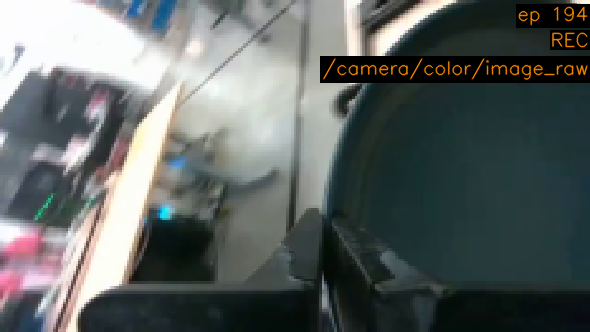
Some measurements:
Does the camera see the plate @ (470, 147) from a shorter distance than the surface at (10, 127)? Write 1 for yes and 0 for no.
1
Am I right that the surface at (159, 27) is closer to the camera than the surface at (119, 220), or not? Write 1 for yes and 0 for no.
0
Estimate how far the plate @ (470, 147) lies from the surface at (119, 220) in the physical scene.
1.84 m
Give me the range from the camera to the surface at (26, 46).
3.36 m
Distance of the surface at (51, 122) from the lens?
2.24 m
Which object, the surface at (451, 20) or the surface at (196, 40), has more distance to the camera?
the surface at (196, 40)
